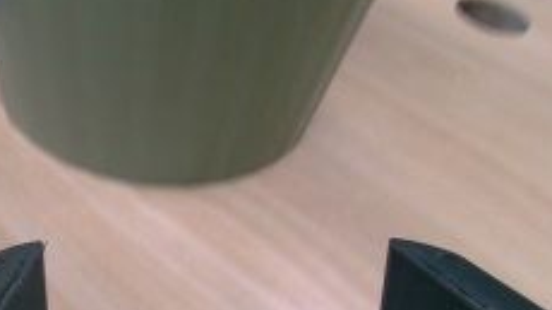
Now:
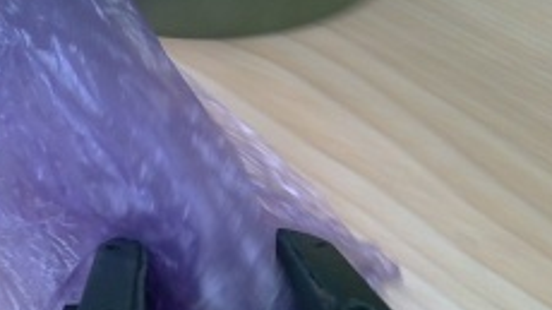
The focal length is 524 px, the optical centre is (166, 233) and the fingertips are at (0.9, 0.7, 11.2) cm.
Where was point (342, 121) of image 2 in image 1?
[269, 255]
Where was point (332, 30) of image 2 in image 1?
[263, 180]
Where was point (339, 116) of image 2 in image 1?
[267, 251]
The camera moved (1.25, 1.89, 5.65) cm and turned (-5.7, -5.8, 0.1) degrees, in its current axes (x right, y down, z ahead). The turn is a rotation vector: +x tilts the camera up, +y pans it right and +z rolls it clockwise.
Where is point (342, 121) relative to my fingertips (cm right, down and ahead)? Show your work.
In image 1: (269, 255)
Lens distortion: small
Corrected for the turn = (269, 255) rotated by (5.7, 5.8, -0.1) degrees = (326, 202)
Parallax in y = 202 - 121 = 81 px
Pixels from centre = 202 - 233 = -31 px
Depth = (focal length * move down - pixels from centre * move ahead) / parallax = (524 * 1.89 - (-31) * 5.65) / 81 = (990.36 - (-175.15)) / 81 = 1165.51 / 81 = 14.4 cm
Right of the camera = (x - centre x) * depth / focal length = (342 - 166) * 14.4 / 524 = 4.8 cm
Down from the camera = (y - centre y) * depth / focal length = (121 - 233) * 14.4 / 524 = -3.1 cm
Offset = (right, down, depth) - fingertips = (4.8, -3.1, 14.4) - (0.9, 0.7, 11.2) = (3.9, -3.8, 3.2) cm
Between the fingers? no
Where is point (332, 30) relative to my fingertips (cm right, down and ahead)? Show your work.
In image 1: (263, 180)
Lens distortion: small
Corrected for the turn = (263, 180) rotated by (5.7, 5.8, -0.1) degrees = (321, 124)
Parallax in y = 124 - 30 = 94 px
Pixels from centre = 124 - 233 = -109 px
Depth = (focal length * move down - pixels from centre * move ahead) / parallax = (524 * 1.89 - (-109) * 5.65) / 94 = (990.36 - (-615.85)) / 94 = 1606.21 / 94 = 17.1 cm
Right of the camera = (x - centre x) * depth / focal length = (332 - 166) * 17.1 / 524 = 5.4 cm
Down from the camera = (y - centre y) * depth / focal length = (30 - 233) * 17.1 / 524 = -6.6 cm
Offset = (right, down, depth) - fingertips = (5.4, -6.6, 17.1) - (0.9, 0.7, 11.2) = (4.5, -7.3, 5.9) cm
Between the fingers? no
